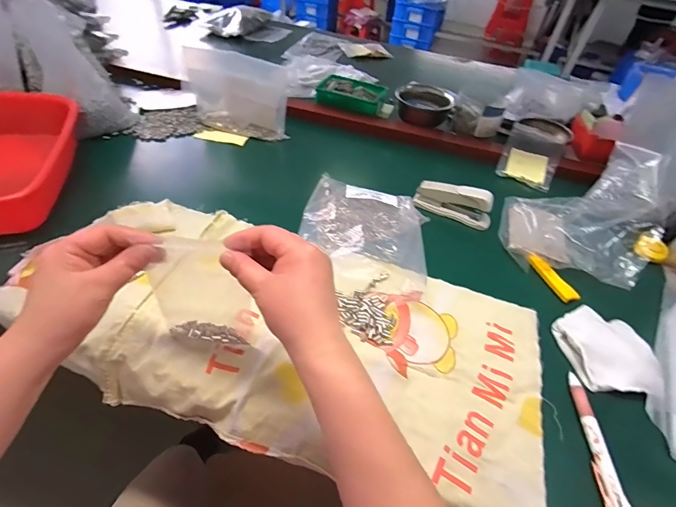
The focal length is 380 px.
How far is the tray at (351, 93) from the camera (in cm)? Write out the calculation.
Edges: (316, 87), (384, 103)
Physical span ≈ 15.8 cm
Span in pixels = √((384 - 316)² + (103 - 87)²) = 70 px
Depth = focal length × physical span / span in pixels = 380 × 15.8 / 70 = 85.8 cm
